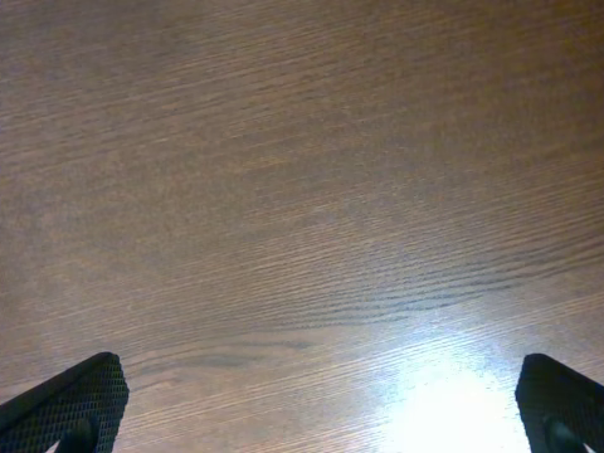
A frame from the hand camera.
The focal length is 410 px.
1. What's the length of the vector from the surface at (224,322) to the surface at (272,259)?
Approximately 5.7 cm.
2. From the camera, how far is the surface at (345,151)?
Approximately 28.9 cm.
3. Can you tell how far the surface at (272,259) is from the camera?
Approximately 29.5 cm.
